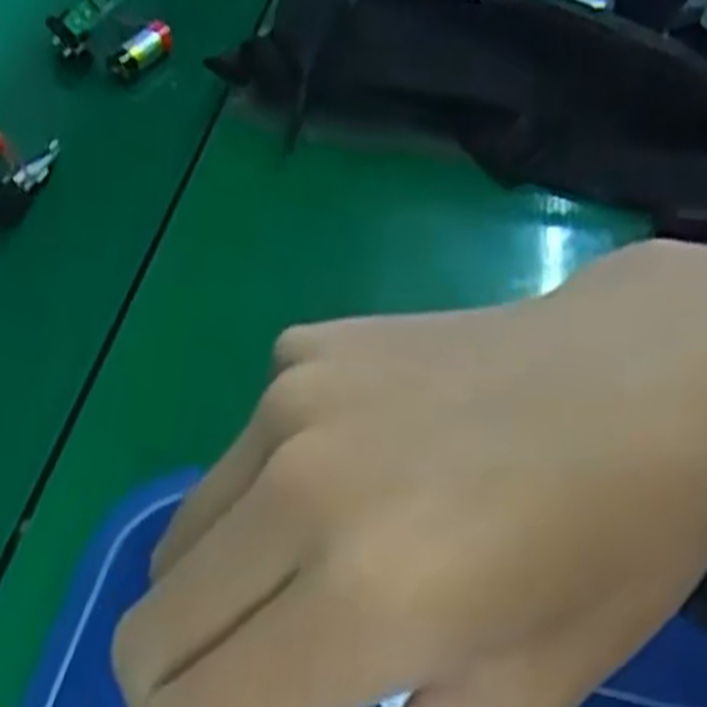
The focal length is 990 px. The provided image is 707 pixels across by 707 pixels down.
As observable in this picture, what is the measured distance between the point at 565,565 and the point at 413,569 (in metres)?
0.029

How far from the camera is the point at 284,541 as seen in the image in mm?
166

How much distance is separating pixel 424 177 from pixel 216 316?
122mm

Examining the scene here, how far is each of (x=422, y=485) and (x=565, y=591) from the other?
3.0cm

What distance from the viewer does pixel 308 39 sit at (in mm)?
454

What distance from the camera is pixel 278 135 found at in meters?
0.476

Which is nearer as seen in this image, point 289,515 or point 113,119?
point 289,515

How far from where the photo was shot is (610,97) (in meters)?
0.433

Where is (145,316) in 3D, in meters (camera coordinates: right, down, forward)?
(-0.103, -0.018, 0.490)

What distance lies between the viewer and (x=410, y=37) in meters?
0.450

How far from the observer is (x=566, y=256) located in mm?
432

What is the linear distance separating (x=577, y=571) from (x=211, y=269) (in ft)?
1.088

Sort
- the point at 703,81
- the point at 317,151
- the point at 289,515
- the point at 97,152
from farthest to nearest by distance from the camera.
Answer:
the point at 97,152, the point at 317,151, the point at 703,81, the point at 289,515

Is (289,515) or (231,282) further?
(231,282)

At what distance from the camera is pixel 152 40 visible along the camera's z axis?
499 millimetres

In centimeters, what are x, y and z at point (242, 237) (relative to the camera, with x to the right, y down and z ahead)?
(-5.2, -5.5, 46.5)

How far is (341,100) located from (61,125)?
6.36 inches

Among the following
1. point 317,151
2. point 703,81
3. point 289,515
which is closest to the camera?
point 289,515

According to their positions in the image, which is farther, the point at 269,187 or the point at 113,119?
the point at 113,119

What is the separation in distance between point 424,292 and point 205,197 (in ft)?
0.368

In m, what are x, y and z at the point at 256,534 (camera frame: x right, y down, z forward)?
(-0.017, 0.031, 0.170)

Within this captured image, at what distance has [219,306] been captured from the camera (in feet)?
1.598

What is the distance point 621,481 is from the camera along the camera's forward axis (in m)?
0.172
